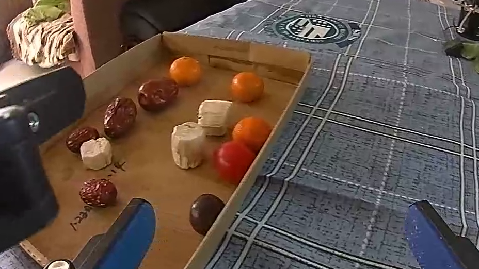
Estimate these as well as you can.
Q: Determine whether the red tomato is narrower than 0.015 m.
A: nope
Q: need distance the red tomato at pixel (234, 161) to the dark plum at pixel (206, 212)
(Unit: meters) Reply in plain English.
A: The vector from the red tomato to the dark plum has a length of 0.048 m.
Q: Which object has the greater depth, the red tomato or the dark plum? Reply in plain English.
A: Comparing how far the red tomato and the dark plum are from the camera, the farther is the red tomato.
